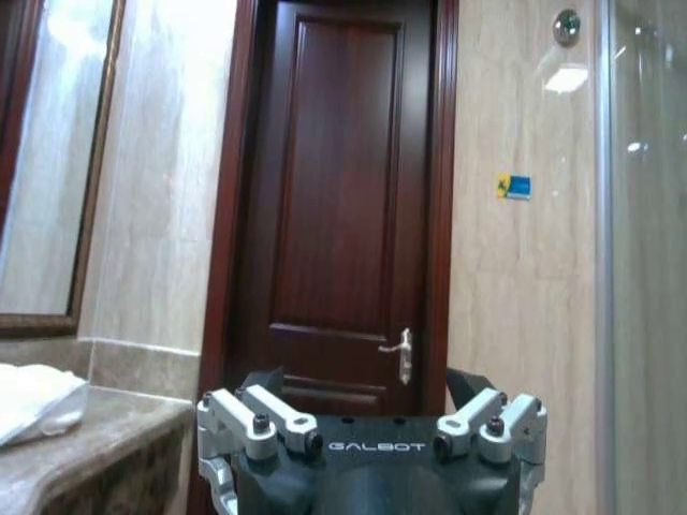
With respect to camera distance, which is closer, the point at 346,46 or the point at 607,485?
the point at 607,485

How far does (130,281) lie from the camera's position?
1.164 meters

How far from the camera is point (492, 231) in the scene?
1.147m

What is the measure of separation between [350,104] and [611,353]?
107.7 centimetres

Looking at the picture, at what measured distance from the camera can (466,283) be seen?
1130 millimetres

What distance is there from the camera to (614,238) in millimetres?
1125

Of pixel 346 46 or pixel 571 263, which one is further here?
pixel 346 46

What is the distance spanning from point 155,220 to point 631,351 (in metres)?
1.548

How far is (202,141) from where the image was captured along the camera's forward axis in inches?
47.86

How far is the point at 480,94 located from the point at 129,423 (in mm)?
1276

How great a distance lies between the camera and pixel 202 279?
45.77 inches

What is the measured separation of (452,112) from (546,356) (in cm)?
67.6

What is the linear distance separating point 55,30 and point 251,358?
1.108 m

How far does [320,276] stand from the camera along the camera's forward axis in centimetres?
124.7

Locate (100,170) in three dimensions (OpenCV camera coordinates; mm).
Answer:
(-791, -218, 1112)

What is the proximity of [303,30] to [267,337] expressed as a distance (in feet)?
2.911

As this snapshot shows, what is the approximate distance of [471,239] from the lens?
3.754 feet

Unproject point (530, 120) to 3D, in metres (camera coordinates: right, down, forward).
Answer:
(0.626, -0.359, 1.185)

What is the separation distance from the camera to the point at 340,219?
4.168ft

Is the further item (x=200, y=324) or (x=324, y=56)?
(x=324, y=56)

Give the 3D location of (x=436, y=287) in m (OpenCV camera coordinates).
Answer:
(0.288, 0.063, 1.130)
